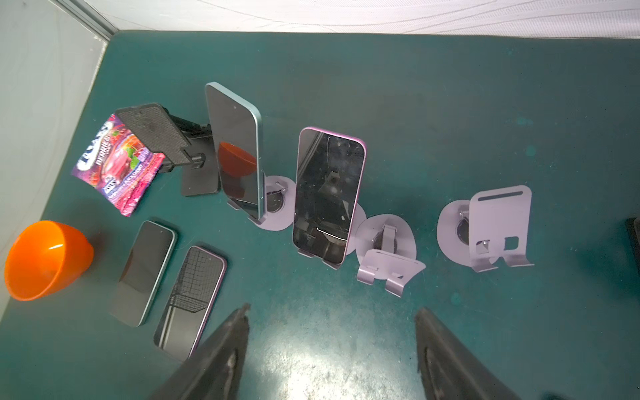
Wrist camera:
Vertical direction in the photo, the purple phone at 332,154 to the lilac phone stand at 487,221: down.
Compared with the purple phone, the lilac phone stand at 487,221 sits to the right in the photo.
